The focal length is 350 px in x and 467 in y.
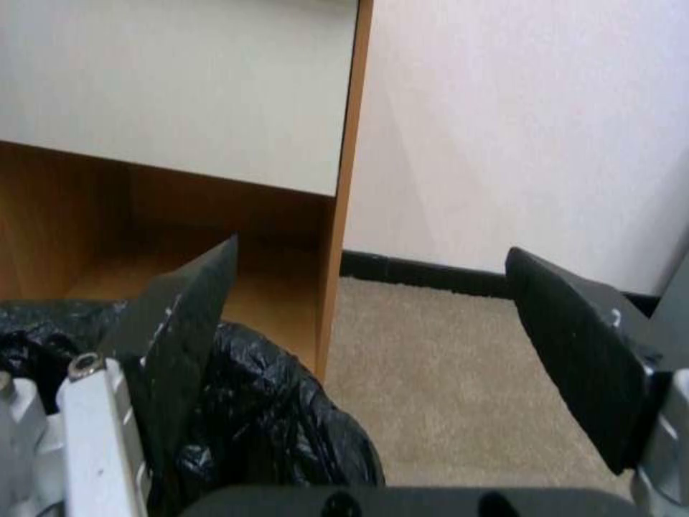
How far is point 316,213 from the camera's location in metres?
0.714

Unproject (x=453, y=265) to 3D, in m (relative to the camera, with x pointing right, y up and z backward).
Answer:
(0.250, -0.012, -0.821)

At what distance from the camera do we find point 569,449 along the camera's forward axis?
56.8 cm

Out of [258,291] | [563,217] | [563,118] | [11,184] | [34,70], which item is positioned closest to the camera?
[34,70]

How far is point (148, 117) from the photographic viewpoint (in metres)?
0.320

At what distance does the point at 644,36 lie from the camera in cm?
62.4

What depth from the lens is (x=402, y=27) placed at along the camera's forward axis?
603mm

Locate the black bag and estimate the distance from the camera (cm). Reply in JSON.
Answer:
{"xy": [288, 424], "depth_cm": 20.1}

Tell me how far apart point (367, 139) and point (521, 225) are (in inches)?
14.95

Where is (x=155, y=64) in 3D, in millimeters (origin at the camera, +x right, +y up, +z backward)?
(-165, 126, -300)

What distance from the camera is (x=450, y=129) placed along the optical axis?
683 millimetres

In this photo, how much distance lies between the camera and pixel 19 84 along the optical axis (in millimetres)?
302

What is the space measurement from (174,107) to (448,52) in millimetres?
489

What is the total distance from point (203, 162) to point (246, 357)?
0.631ft

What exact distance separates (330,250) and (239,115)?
150mm

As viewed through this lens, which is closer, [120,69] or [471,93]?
[120,69]

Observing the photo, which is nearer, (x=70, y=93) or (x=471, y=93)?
(x=70, y=93)

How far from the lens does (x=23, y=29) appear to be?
283 millimetres
